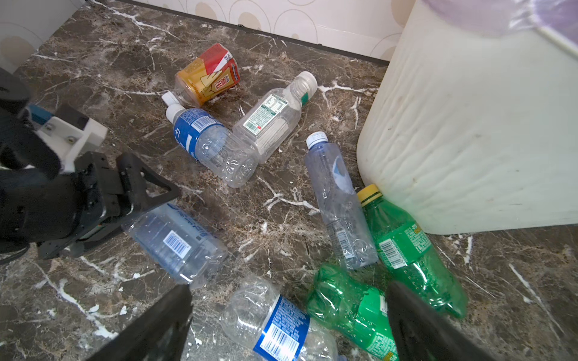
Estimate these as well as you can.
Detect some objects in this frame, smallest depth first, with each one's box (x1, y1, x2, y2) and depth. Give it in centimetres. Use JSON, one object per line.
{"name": "white trash bin", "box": [357, 0, 578, 234], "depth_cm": 14.0}
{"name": "clear plastic bottle", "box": [221, 275, 343, 361], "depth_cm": 20.9}
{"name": "green plastic bottle", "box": [307, 264, 399, 361], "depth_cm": 21.7}
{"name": "green plastic bottle", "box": [358, 184, 468, 318], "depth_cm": 23.2}
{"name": "clear plastic bottle", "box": [122, 203, 228, 288], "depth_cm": 24.1}
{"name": "clear plastic bottle", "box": [305, 131, 378, 270], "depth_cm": 25.5}
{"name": "clear plastic bottle", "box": [166, 104, 258, 188], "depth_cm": 26.9}
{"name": "clear plastic bottle", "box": [233, 71, 318, 164], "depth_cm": 28.9}

